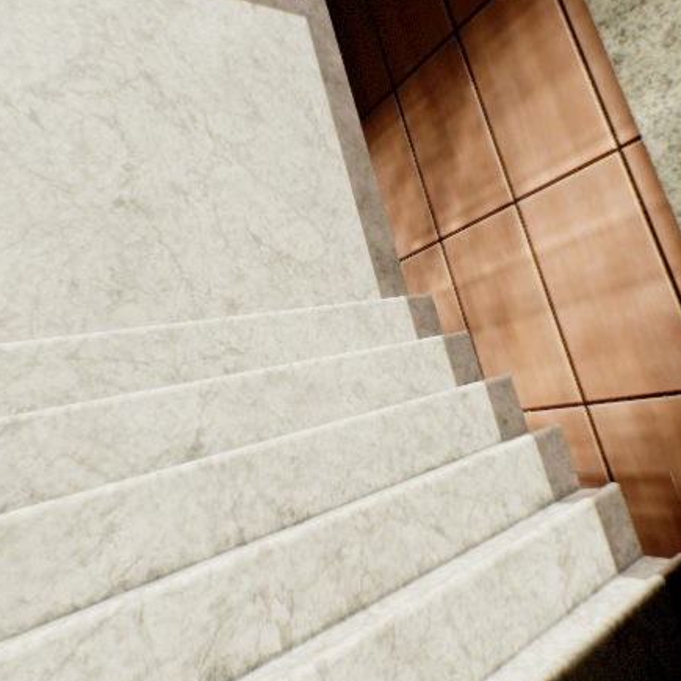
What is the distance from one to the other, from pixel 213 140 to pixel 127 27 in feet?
2.41

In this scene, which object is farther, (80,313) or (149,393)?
(80,313)

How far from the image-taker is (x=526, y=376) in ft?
8.63

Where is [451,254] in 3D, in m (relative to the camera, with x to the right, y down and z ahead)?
(0.62, -0.50, 2.87)

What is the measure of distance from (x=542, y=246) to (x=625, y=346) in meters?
0.56

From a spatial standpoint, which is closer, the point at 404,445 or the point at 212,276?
the point at 404,445

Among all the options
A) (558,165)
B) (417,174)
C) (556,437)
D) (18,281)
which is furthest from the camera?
(417,174)

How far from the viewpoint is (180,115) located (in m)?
2.48

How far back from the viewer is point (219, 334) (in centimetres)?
217

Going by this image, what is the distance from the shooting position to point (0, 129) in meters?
1.95

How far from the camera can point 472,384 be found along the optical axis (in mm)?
2526

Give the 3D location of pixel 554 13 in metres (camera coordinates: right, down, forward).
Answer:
(0.96, -1.47, 2.21)

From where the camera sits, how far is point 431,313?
2.98 metres

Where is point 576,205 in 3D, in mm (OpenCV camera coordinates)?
(1044, -611, 2294)

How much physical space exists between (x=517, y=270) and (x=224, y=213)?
1512 mm

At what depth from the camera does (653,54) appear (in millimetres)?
1942

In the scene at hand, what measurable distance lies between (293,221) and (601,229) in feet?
4.91

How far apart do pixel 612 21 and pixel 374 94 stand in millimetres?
1444

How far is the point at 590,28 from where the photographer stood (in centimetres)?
212

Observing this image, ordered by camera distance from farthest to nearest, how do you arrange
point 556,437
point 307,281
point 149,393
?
point 307,281 > point 556,437 > point 149,393

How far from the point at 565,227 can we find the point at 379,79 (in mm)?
1562

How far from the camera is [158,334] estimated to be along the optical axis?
201 centimetres

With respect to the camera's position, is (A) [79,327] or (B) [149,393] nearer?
(B) [149,393]
